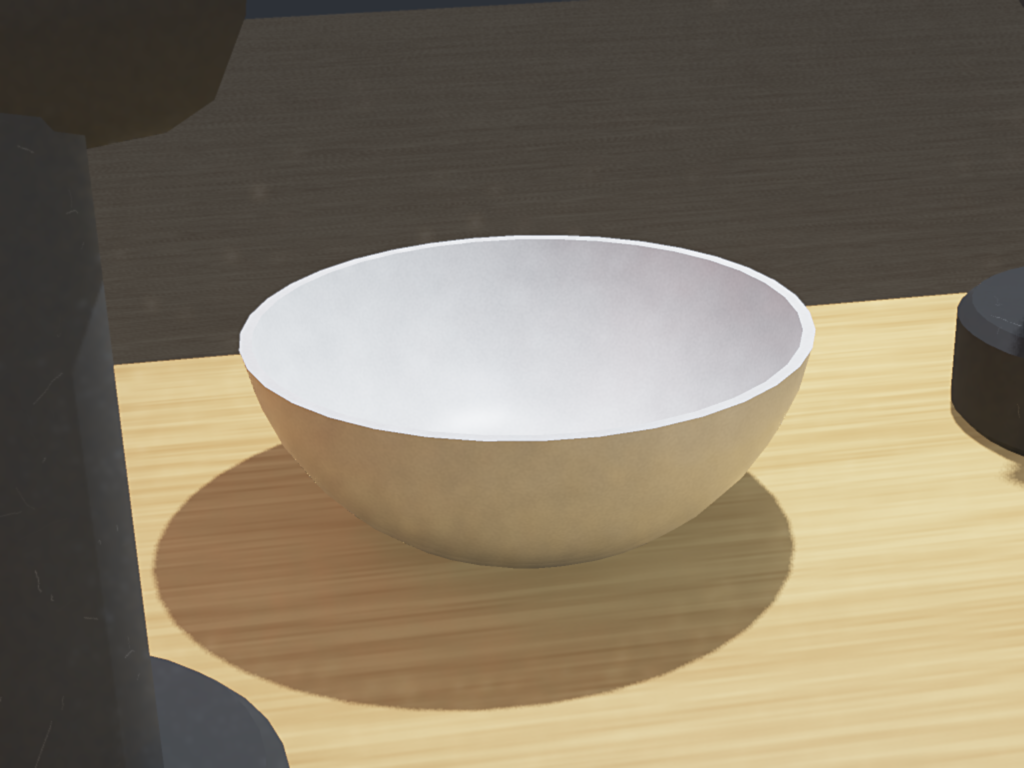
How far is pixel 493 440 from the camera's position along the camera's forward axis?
1.200ft

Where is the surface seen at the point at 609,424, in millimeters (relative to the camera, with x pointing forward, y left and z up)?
(483, -28, -12)

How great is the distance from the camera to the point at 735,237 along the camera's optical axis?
2.638m

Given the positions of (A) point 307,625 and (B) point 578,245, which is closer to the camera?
(A) point 307,625

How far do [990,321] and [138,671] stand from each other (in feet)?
0.963

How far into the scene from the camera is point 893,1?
14.768ft

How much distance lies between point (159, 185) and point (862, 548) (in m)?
2.698

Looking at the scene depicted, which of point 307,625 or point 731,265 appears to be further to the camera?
point 731,265

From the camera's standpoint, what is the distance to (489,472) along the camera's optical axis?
14.60 inches

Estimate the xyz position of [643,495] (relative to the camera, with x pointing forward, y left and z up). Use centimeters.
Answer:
(38.3, -3.0, -2.5)

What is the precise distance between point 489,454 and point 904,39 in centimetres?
387.7

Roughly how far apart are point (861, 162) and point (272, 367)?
2704 millimetres

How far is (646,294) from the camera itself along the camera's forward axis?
49.0 centimetres

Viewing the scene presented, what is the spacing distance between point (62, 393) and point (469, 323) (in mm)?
262

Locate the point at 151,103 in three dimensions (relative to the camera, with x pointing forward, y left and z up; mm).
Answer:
(240, 52, 40)

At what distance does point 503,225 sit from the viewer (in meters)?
2.727

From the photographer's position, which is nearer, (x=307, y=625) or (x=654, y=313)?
(x=307, y=625)

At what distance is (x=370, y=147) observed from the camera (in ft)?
10.531

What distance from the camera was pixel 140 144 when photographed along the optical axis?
3.275m

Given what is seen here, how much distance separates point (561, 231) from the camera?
8.823 feet

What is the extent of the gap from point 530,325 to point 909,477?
11.8cm
